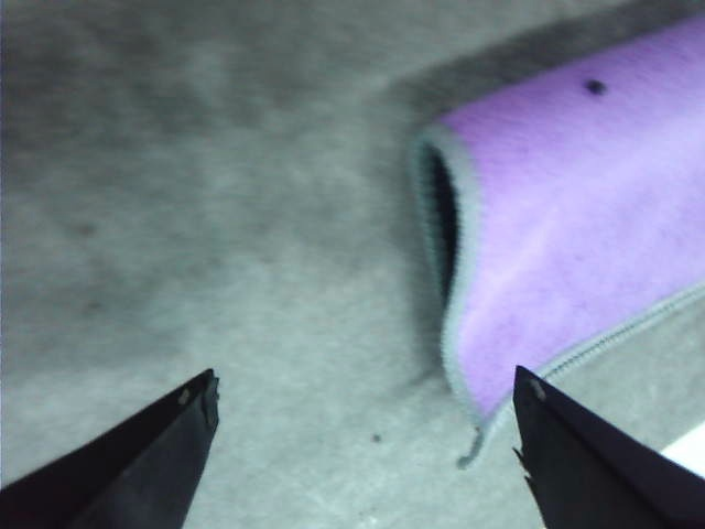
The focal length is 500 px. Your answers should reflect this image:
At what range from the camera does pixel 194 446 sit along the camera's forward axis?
107 mm

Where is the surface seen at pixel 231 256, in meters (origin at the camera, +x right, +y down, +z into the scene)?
(-0.034, -0.002, 0.128)

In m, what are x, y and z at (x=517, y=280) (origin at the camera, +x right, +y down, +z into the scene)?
(0.047, 0.005, 0.155)

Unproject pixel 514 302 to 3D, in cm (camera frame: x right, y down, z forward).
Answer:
(4.8, 1.3, 16.3)

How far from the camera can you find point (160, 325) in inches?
5.05

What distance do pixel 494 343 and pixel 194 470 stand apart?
10.1 cm

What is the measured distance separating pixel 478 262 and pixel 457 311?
0.063 ft

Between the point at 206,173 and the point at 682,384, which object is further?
the point at 682,384

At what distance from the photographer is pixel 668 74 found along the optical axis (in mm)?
131

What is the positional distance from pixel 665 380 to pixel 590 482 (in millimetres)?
213

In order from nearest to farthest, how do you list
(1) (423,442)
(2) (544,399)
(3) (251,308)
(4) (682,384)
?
(2) (544,399)
(3) (251,308)
(1) (423,442)
(4) (682,384)

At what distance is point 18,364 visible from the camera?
117mm

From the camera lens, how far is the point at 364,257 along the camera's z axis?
145 mm

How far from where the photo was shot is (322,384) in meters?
0.162

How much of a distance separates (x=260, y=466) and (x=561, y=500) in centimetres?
10.3

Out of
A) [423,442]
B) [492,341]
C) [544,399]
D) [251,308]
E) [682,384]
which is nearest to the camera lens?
[544,399]

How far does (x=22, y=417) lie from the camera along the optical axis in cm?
12.4

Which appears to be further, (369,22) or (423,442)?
(423,442)

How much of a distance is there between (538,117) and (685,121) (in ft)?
0.175

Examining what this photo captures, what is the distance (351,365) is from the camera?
16.4cm

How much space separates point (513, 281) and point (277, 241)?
0.240 feet

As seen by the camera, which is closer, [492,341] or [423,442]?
[492,341]

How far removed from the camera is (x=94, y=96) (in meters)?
0.099
